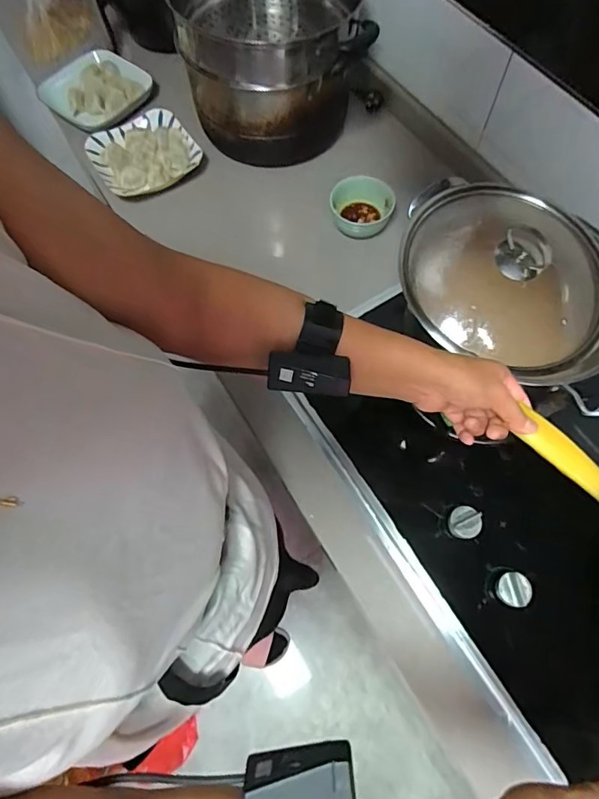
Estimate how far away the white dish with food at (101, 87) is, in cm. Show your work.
Opposite edges: (60, 117), (134, 64)
Actual size ≈ 18.3 cm
Size in pixels = sqrt((134 - 60)^2 + (117 - 64)^2) = 91 px
Focal length ≈ 460 px
Depth = focal length * actual size / size in pixels = 460 * 18.3 / 91 = 92.5 cm
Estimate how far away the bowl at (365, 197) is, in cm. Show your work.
Opposite edges: (329, 203), (396, 203)
Actual size ≈ 11.5 cm
Size in pixels = 396 - 329 = 67 px
Depth = focal length * actual size / size in pixels = 460 * 11.5 / 67 = 79.0 cm
